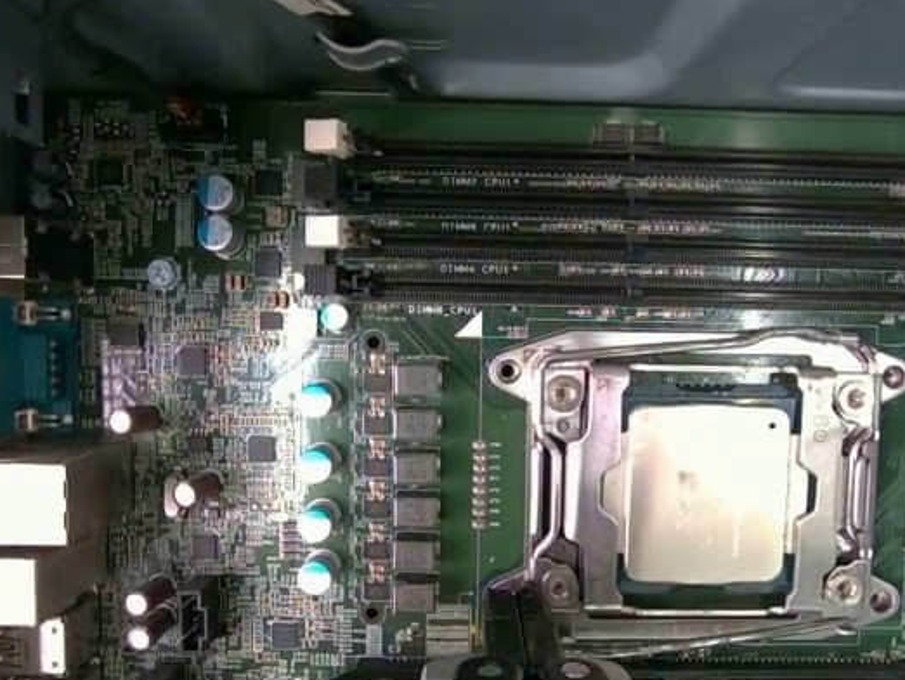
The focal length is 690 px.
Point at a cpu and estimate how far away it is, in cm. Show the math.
Pixel: (708, 486)
Endpoints: (706, 405), (706, 583)
Size in pixels = 583 - 405 = 178 px
True size ≈ 4.3 cm
Depth = focal length · true size / size in pixels = 690 · 4.3 / 178 = 16.7 cm
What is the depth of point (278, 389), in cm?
16.6
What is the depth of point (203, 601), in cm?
15.9
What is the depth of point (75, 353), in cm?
16.3
